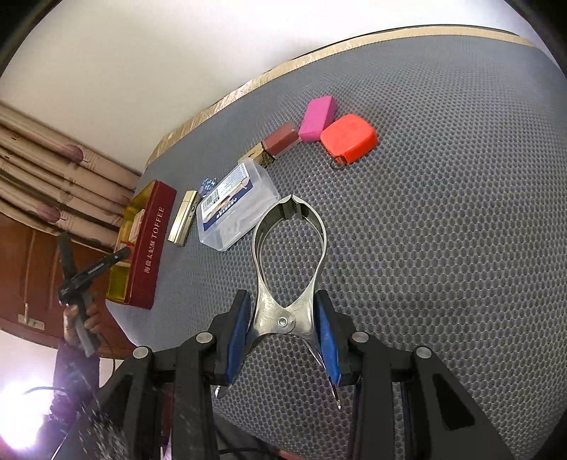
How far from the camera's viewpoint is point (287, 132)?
22.4 centimetres

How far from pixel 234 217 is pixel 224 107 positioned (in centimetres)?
36.2

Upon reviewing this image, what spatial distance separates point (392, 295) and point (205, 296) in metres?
0.20

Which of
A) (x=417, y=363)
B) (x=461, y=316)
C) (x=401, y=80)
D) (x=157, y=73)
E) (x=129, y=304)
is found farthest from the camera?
(x=157, y=73)

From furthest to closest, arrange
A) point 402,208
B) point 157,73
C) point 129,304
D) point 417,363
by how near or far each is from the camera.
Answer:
point 157,73
point 129,304
point 402,208
point 417,363

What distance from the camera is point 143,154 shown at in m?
0.74

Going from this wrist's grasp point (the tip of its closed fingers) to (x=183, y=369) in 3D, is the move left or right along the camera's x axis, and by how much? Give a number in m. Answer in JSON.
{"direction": "left", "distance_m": 0.034}

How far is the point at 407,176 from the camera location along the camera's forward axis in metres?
0.15

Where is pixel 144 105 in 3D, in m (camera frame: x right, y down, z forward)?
(-0.427, -0.419, 0.480)

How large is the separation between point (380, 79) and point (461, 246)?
21.8cm

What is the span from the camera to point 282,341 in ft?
0.56

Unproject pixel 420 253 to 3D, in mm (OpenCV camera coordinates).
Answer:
(97, 9, 132)

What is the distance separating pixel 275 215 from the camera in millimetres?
130

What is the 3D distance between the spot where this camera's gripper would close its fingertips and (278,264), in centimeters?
7.3

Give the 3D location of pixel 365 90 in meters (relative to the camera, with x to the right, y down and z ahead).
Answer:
(0.100, -0.180, 0.203)

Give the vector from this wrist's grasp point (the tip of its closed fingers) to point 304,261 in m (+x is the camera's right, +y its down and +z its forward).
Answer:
(0.018, -0.018, 0.056)

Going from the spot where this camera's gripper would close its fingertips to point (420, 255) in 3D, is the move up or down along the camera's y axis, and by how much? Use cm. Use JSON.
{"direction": "up", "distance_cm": 2.6}

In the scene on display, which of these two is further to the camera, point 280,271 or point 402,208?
point 280,271

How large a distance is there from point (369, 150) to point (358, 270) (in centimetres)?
10.9

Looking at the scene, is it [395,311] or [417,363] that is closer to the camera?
[417,363]

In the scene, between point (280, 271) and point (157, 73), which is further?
point (157, 73)

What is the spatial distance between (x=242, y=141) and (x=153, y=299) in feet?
0.99

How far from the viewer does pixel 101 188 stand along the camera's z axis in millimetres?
743

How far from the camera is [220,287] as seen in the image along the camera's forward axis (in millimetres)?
234

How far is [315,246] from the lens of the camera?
18.2 cm

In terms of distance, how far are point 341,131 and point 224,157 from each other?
205 millimetres

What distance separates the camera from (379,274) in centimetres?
14.6
